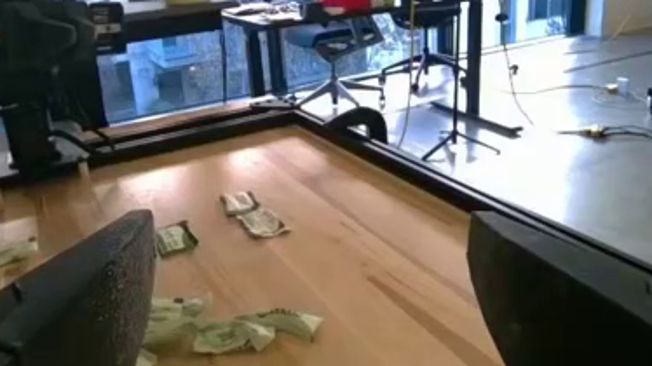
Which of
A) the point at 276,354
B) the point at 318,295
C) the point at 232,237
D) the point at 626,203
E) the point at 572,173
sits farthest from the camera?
the point at 572,173

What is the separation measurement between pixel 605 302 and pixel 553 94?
3.778 m

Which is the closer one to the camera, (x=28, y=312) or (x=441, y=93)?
(x=28, y=312)

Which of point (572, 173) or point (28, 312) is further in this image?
point (572, 173)

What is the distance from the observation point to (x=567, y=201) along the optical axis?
235.0 cm

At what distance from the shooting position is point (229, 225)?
0.563 metres

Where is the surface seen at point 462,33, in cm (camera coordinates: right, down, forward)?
(84.1, -93.1, 356.3)

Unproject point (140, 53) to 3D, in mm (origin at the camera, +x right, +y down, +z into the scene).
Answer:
(-1039, -723, 3026)

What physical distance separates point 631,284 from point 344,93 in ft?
10.798

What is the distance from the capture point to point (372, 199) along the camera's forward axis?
60.8cm

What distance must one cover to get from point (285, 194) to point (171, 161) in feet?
0.679

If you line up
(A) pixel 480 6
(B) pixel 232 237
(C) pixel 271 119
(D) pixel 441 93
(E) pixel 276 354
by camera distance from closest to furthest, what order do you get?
1. (E) pixel 276 354
2. (B) pixel 232 237
3. (C) pixel 271 119
4. (A) pixel 480 6
5. (D) pixel 441 93

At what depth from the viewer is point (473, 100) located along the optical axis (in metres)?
3.236

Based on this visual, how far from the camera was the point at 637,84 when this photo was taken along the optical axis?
11.854 ft

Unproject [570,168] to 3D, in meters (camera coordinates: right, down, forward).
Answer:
(1.078, -0.072, 2.641)

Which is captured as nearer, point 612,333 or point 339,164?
point 612,333

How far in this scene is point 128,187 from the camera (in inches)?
26.39

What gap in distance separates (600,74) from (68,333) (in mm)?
4305

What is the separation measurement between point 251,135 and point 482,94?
305.4 cm

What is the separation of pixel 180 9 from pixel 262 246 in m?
0.949

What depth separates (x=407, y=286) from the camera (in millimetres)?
456

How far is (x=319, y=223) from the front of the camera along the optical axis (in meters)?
0.560

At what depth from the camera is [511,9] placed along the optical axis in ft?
14.760
